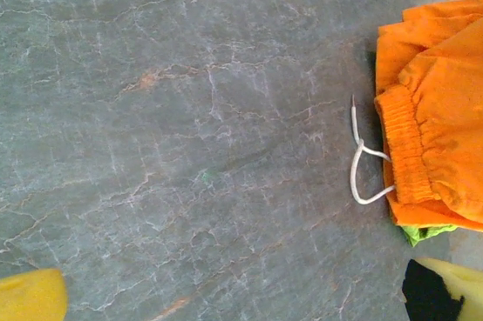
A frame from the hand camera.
> Nudging the drawstring sideways with fingers on its right side in the camera's view: away from the gripper or toward the gripper?
toward the gripper
> If the drawstring gets towed away from the middle of the image, which side goes last, left or right?
left
